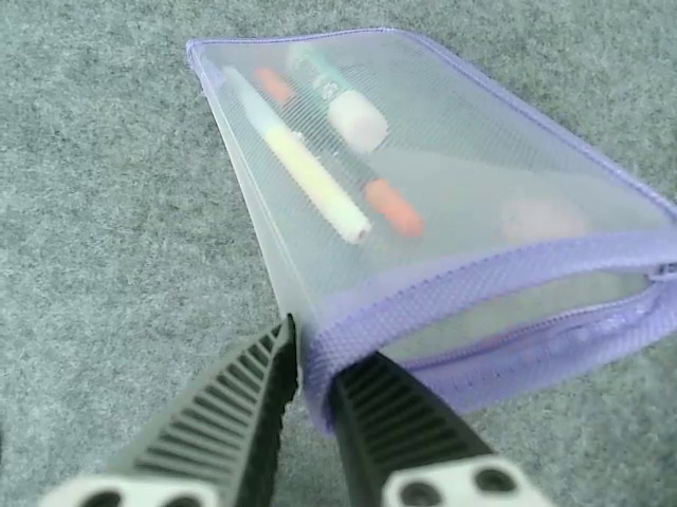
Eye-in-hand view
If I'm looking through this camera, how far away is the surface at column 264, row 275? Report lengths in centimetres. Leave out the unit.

26.8

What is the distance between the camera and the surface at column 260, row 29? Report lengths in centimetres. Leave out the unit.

26.2

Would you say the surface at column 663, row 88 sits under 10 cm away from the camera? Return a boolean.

false

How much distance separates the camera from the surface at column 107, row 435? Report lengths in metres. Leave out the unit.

0.255

